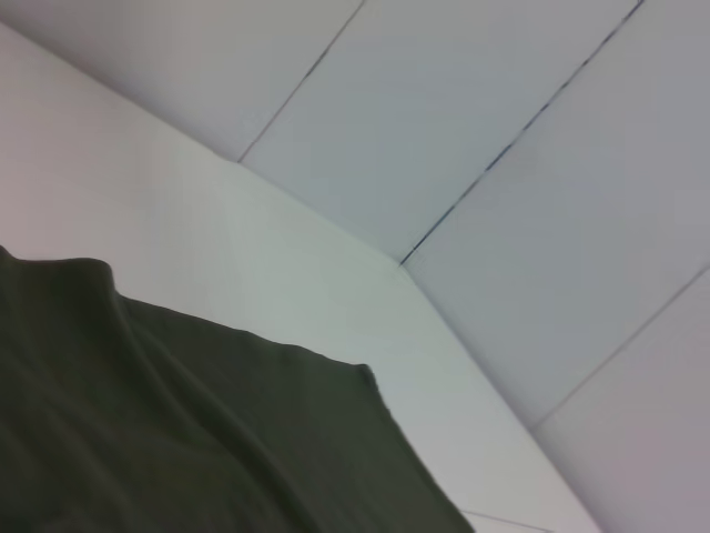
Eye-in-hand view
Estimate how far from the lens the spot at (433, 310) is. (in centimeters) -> 111.3 cm.
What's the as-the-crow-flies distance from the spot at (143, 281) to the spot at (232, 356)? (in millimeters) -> 91 mm.
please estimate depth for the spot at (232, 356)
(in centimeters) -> 50.0 cm.
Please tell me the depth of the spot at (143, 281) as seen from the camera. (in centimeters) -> 51.6 cm.
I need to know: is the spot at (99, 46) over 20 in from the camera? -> Yes.
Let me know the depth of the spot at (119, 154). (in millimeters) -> 679 mm.
